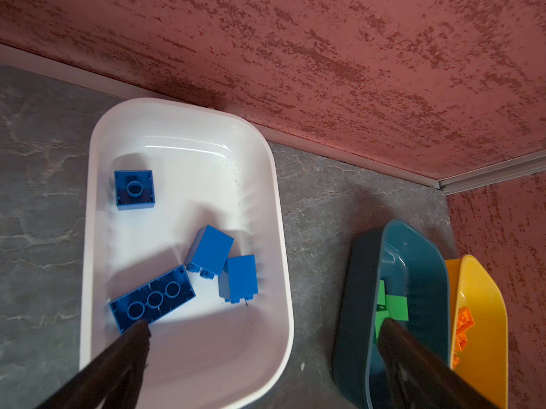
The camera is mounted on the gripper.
the white bowl seen at (221, 346) z-depth (cm) = 24.4
the blue brick seen at (150, 301) grip opening (cm) = 3.1
distance from camera to the blue brick seen at (150, 301) (cm) = 20.9
which nearer the yellow bowl seen at (482, 368) vs the green brick seen at (396, 303) = green brick
